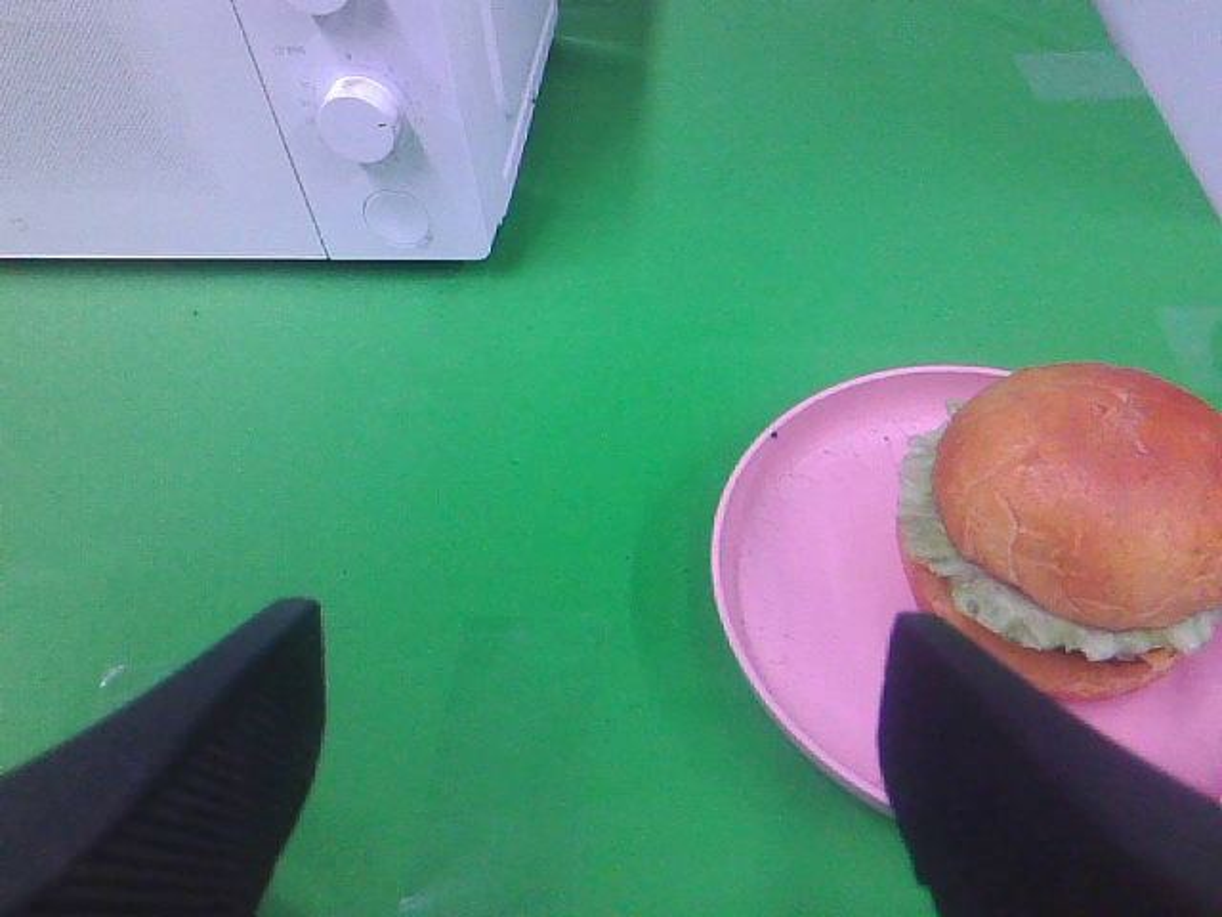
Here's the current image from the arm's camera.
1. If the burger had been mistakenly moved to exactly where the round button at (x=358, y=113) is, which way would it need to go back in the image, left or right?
Right
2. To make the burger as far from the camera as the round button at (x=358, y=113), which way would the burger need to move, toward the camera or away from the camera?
Away from the camera
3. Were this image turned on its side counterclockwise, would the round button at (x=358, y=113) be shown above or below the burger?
Below
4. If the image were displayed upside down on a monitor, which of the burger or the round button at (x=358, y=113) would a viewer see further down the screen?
The round button
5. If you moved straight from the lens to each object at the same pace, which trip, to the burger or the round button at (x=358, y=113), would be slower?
The round button
